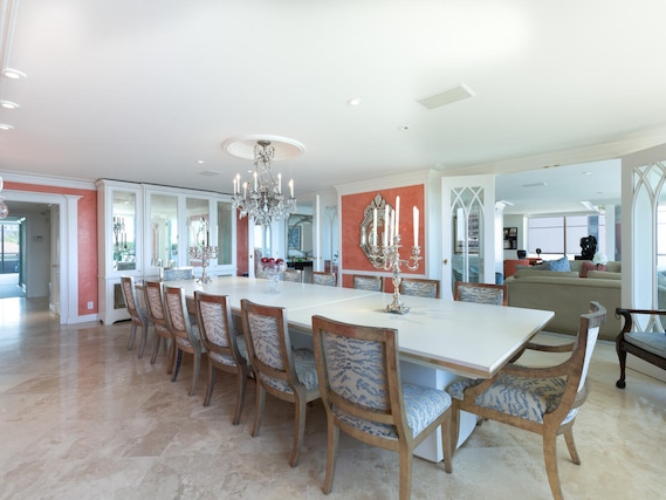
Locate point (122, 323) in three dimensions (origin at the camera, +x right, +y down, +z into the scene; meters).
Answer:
(-3.43, 1.20, 5.23)

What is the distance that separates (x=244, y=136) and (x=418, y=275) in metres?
3.36

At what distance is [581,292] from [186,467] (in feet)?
15.0

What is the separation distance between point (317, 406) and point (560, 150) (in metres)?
3.90

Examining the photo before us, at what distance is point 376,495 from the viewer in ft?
5.20

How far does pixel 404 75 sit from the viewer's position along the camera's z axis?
6.85ft

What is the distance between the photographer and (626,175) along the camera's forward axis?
10.9 ft

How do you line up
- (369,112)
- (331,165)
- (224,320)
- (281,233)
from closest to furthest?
(224,320) → (369,112) → (331,165) → (281,233)

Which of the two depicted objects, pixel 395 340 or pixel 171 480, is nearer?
pixel 395 340

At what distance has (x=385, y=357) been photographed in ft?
4.32

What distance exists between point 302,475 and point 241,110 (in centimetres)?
254

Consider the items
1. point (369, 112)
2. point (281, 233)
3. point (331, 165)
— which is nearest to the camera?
point (369, 112)

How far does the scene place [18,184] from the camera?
4699 millimetres

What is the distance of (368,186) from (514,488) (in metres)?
4.58

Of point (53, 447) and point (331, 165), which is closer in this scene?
point (53, 447)

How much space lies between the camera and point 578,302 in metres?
4.15

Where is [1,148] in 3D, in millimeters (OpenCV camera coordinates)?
(-3550, -1091, 3413)

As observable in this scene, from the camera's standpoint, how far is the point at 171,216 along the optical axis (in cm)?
586

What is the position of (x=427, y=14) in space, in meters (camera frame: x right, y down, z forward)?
(0.44, -1.10, 1.53)

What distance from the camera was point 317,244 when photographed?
6471 mm

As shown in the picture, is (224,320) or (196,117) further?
(196,117)

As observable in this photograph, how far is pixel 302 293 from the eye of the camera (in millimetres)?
3199

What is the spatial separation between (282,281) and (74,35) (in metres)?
3.19
